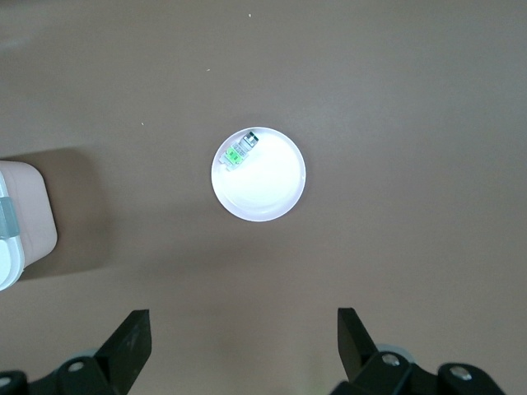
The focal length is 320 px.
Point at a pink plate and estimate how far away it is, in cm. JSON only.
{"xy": [268, 184], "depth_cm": 64.1}
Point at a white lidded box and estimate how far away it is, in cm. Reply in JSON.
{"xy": [17, 223], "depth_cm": 51.5}
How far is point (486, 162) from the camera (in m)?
0.632
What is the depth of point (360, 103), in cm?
62.0
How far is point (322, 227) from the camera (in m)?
0.653
